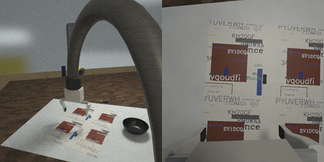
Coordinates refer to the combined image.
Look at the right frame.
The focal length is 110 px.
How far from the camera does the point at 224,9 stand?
20.0cm

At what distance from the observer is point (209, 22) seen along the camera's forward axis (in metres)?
0.20

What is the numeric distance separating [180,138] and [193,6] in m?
0.23

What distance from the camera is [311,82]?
201 millimetres

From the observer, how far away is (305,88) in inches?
7.91

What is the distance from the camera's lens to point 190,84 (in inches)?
7.75

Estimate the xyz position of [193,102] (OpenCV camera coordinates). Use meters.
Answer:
(-0.084, 0.036, 0.197)

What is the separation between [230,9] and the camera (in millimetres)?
200

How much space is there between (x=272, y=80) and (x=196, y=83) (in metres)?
0.13

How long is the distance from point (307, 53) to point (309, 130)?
0.453ft

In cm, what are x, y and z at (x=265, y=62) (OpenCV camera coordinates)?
(4.0, -3.4, 20.0)

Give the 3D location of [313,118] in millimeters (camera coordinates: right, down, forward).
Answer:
(125, 67, 201)

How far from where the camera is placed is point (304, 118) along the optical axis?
0.657ft

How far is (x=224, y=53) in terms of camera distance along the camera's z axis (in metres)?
0.20

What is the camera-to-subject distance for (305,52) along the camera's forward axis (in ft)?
0.66
